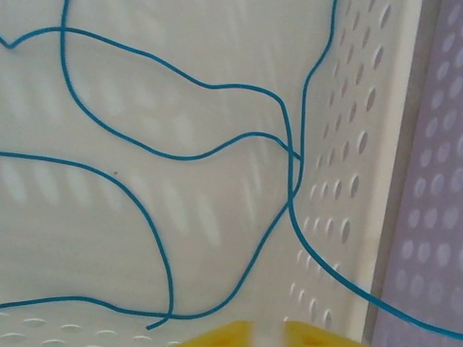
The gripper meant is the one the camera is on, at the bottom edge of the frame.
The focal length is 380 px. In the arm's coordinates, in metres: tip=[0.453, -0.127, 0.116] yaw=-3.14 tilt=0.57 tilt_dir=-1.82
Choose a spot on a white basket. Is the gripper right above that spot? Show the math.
White basket: at (52, 231)
Spot straight below the gripper: (237, 290)
Offset right in the picture ≈ -0.085 m
Offset up in the picture ≈ 0.028 m
Picture right, in the arm's axes = (cos(yaw), sin(yaw)) = (cos(-3.14), sin(-3.14)) = (-1.000, -0.002)
Picture up, in the arm's axes = (-sin(yaw), cos(yaw)) = (0.002, -1.000)
Move = offset right × picture right + offset up × picture up = -0.085 × (-1.000, -0.002) + 0.028 × (0.002, -1.000) = (0.085, -0.028) m
New position = tip + move = (0.453, -0.127) + (0.085, -0.028) = (0.538, -0.155) m
Distance to move = √(0.085² + (-0.028)²) = 0.089 m
Lined up (within 0.02 m)? 0.089 ≥ 0.02, so no
